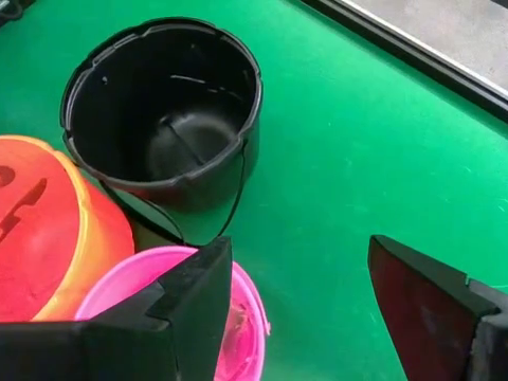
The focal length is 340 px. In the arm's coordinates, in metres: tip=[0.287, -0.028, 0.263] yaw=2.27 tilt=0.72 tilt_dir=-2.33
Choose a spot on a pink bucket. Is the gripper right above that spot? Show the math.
Pink bucket: at (134, 273)
Where the gripper would land: (307, 297)
Error right in the picture ≈ -0.143 m
Error up in the picture ≈ 0.013 m
Picture right, in the arm's axes = (cos(yaw), sin(yaw)) = (cos(2.27), sin(2.27)) = (-0.644, 0.765)
Picture up, in the arm's axes = (-sin(yaw), cos(yaw)) = (-0.765, -0.644)
Move = error right · picture right + error up · picture up = -0.143 · (-0.644, 0.765) + 0.013 · (-0.765, -0.644) = (0.082, -0.118) m
New position = tip + move = (0.287, -0.028) + (0.082, -0.118) = (0.369, -0.146) m
Length of the move = √(0.082² + (-0.118)²) = 0.144 m
Lined up (within 0.02 m)? 0.144 ≥ 0.02, so no
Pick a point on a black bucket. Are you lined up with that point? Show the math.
Black bucket: at (160, 107)
Where the gripper would land: (307, 297)
Error right in the picture ≈ -0.168 m
Error up in the picture ≈ 0.215 m
Picture right, in the arm's axes = (cos(yaw), sin(yaw)) = (cos(2.27), sin(2.27)) = (-0.644, 0.765)
Picture up, in the arm's axes = (-sin(yaw), cos(yaw)) = (-0.765, -0.644)
Move = error right · picture right + error up · picture up = -0.168 · (-0.644, 0.765) + 0.215 · (-0.765, -0.644) = (-0.056, -0.267) m
New position = tip + move = (0.287, -0.028) + (-0.056, -0.267) = (0.231, -0.295) m
Length of the move = √((-0.056)² + (-0.267)²) = 0.273 m
Lined up (within 0.02 m)? 0.273 ≥ 0.02, so no
